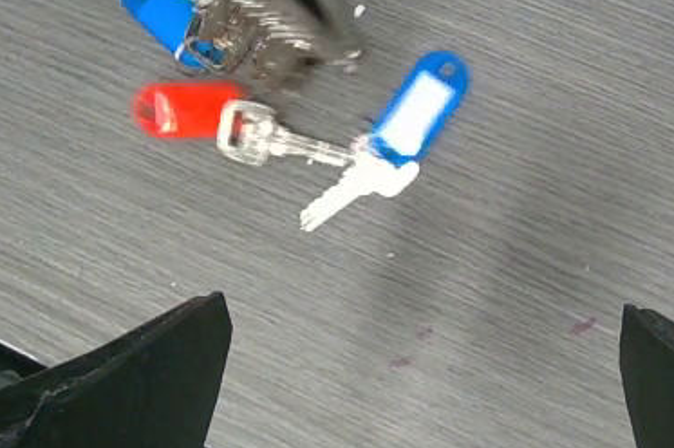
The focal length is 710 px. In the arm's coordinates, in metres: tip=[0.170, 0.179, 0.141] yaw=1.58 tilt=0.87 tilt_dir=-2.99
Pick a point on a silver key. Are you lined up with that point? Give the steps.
Silver key: pixel (252, 138)
Spot straight below the gripper: (482, 279)
Offset right in the picture ≈ -0.090 m
Offset up in the picture ≈ 0.056 m
Picture right, in the arm's axes = (cos(yaw), sin(yaw)) = (cos(1.58), sin(1.58)) = (-0.009, 1.000)
Picture up, in the arm's axes = (-sin(yaw), cos(yaw)) = (-1.000, -0.009)
Move = offset right × picture right + offset up × picture up = -0.090 × (-0.009, 1.000) + 0.056 × (-1.000, -0.009) = (-0.055, -0.091) m
Goal = tip + move = (0.170, 0.179) + (-0.055, -0.091) = (0.115, 0.088) m
Distance to move = √((-0.055)² + (-0.091)²) = 0.106 m
Lined up (within 0.02 m)? 0.106 ≥ 0.02, so no
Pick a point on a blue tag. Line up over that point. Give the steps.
Blue tag: pixel (436, 85)
Spot straight below the gripper: (482, 279)
Offset right in the picture ≈ -0.017 m
Offset up in the picture ≈ 0.075 m
Picture right, in the arm's axes = (cos(yaw), sin(yaw)) = (cos(1.58), sin(1.58)) = (-0.009, 1.000)
Picture up, in the arm's axes = (-sin(yaw), cos(yaw)) = (-1.000, -0.009)
Move = offset right × picture right + offset up × picture up = -0.017 × (-0.009, 1.000) + 0.075 × (-1.000, -0.009) = (-0.075, -0.018) m
Goal = tip + move = (0.170, 0.179) + (-0.075, -0.018) = (0.095, 0.161) m
Distance to move = √((-0.075)² + (-0.018)²) = 0.077 m
Already lined up (within 0.02 m)? 0.077 ≥ 0.02, so no
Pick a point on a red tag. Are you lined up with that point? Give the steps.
Red tag: pixel (170, 111)
Spot straight below the gripper: (482, 279)
Offset right in the picture ≈ -0.112 m
Offset up in the picture ≈ 0.063 m
Picture right, in the arm's axes = (cos(yaw), sin(yaw)) = (cos(1.58), sin(1.58)) = (-0.009, 1.000)
Picture up, in the arm's axes = (-sin(yaw), cos(yaw)) = (-1.000, -0.009)
Move = offset right × picture right + offset up × picture up = -0.112 × (-0.009, 1.000) + 0.063 × (-1.000, -0.009) = (-0.062, -0.113) m
Goal = tip + move = (0.170, 0.179) + (-0.062, -0.113) = (0.108, 0.066) m
Distance to move = √((-0.062)² + (-0.113)²) = 0.129 m
Lined up (within 0.02 m)? 0.129 ≥ 0.02, so no
